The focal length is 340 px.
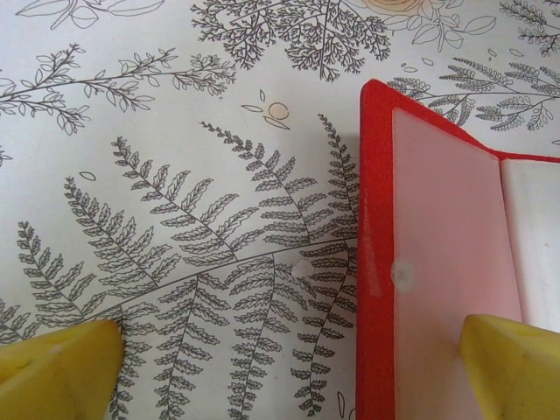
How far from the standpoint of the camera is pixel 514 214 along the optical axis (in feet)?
0.42

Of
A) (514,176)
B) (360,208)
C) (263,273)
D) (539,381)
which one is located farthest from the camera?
(514,176)

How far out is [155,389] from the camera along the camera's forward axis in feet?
0.31

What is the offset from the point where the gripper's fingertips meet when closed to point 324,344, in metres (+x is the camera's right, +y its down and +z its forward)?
(0.011, 0.007, 0.012)

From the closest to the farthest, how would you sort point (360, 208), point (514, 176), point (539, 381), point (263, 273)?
1. point (539, 381)
2. point (360, 208)
3. point (263, 273)
4. point (514, 176)

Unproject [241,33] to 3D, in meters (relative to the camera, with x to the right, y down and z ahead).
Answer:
(-0.016, -0.070, 0.133)

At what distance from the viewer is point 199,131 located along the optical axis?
118 millimetres

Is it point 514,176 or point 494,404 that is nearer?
point 494,404

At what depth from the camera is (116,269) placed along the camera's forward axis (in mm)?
101

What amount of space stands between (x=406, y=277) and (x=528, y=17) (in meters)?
0.16

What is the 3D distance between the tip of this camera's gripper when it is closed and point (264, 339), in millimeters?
13

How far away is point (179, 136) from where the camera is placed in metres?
0.12

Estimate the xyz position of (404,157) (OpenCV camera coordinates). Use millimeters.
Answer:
(35, -15, 97)

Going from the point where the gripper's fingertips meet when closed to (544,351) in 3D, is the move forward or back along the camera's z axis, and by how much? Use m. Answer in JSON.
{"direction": "back", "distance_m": 0.025}

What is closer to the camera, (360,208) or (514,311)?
(360,208)

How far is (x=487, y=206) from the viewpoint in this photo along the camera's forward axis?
0.12m

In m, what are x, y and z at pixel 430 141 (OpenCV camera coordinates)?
(0.045, -0.021, 0.104)

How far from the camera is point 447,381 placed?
90 millimetres

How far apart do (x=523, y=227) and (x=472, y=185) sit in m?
0.04

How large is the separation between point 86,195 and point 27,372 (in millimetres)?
55

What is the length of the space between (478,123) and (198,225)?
4.72 inches

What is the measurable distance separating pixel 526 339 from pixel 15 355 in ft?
0.36

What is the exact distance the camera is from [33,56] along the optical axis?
116 millimetres

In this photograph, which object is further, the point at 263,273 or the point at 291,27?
the point at 291,27

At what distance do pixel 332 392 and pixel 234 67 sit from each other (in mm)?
117

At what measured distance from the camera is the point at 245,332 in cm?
10.3

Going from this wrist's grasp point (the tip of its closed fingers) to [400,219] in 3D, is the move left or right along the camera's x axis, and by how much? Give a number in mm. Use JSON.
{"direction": "right", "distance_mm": 30}
